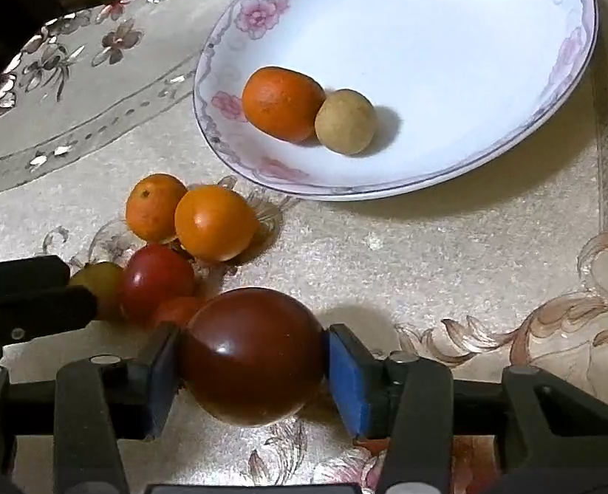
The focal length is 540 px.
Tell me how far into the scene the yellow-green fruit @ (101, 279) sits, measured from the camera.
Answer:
22.6 cm
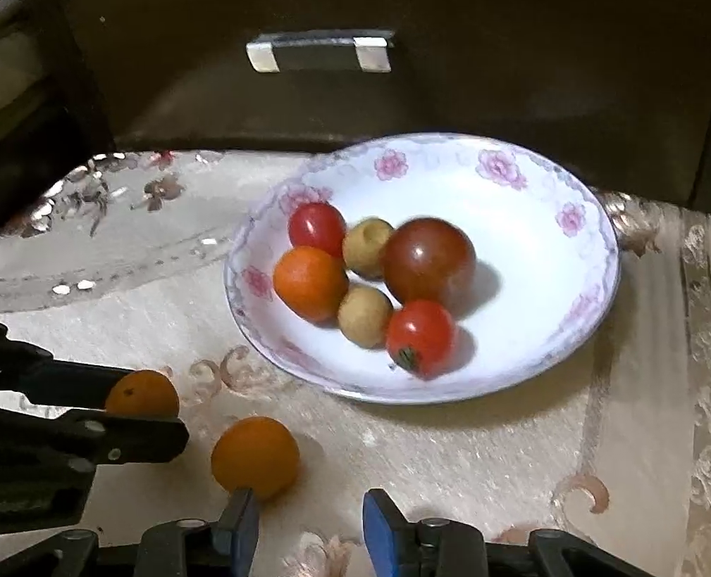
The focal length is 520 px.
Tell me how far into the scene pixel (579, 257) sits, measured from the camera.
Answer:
23.0 cm
